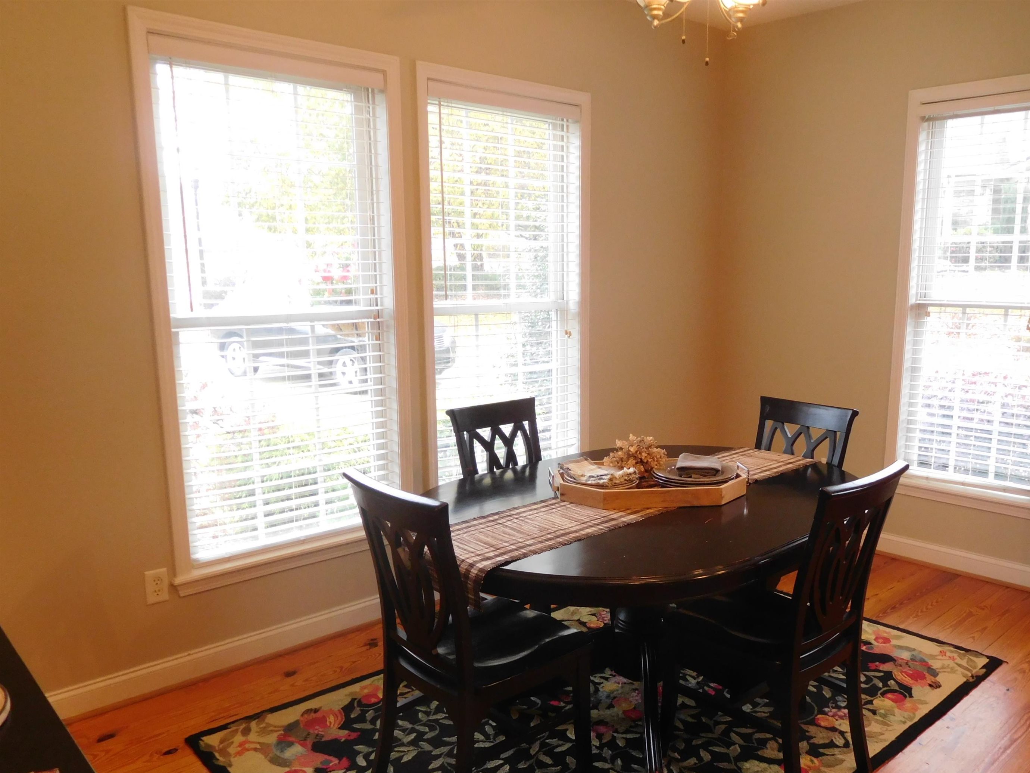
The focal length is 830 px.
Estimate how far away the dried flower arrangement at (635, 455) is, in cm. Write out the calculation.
Edge pixels: (604, 459), (666, 459)
Physical span ≈ 20.9 cm
Apparent span = 666 - 604 = 62 px
Distance from the camera = focal length · physical span / apparent span = 830 · 20.9 / 62 = 279.8 cm
